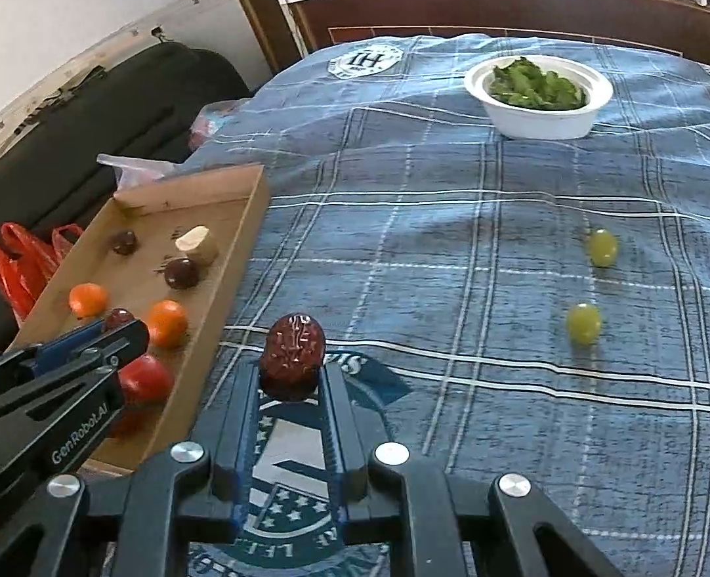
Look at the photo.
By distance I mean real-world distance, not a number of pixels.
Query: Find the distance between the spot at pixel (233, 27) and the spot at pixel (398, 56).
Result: 1.181 metres.
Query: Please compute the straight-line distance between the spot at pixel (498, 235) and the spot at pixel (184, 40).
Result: 1.500 metres.
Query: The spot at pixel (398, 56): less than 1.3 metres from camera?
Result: Yes.
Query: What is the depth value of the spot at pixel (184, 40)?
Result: 1.228 metres.
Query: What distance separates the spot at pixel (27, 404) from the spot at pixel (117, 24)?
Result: 1.536 metres.
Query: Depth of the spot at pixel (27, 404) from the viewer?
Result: 0.091 metres.
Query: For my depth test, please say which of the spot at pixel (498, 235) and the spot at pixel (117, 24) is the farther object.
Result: The spot at pixel (117, 24).
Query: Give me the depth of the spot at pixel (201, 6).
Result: 1.222 metres.
